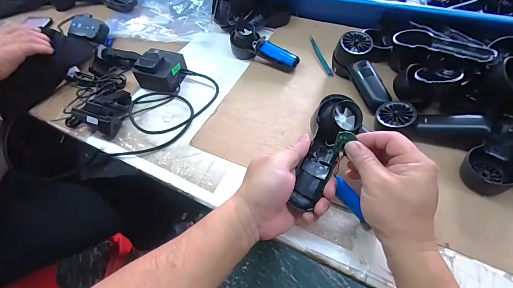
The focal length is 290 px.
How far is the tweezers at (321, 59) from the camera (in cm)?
57.8
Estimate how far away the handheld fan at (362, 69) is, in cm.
49.3
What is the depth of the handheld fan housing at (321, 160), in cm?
35.2
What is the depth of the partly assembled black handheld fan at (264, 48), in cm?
57.2
